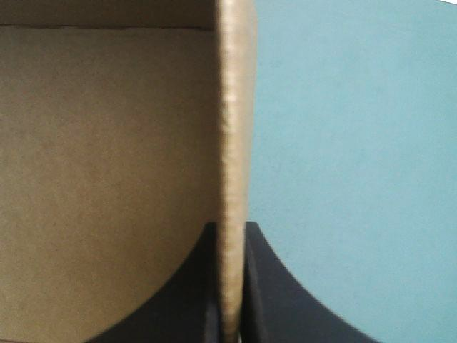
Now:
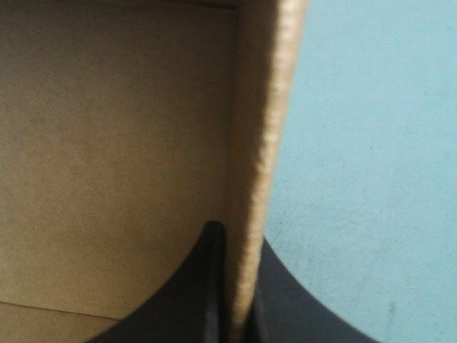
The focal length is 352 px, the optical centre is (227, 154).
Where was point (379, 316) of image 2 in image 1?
hidden
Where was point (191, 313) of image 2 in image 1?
on the gripper
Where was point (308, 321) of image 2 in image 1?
on the gripper
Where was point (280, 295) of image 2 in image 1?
on the gripper
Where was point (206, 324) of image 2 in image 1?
on the gripper
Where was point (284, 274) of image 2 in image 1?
on the gripper
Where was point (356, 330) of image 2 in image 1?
on the gripper
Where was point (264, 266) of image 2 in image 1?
on the gripper
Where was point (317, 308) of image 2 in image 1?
on the gripper
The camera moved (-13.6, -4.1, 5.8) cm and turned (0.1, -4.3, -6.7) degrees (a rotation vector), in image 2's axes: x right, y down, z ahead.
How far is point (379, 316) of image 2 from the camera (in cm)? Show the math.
Same point in image 1: hidden, so can't triangulate
Estimated depth ≈ 30.7 cm
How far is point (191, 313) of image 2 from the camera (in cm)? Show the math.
Same point in image 1: it moves with the camera, so can't triangulate
Estimated depth ≈ 6.8 cm
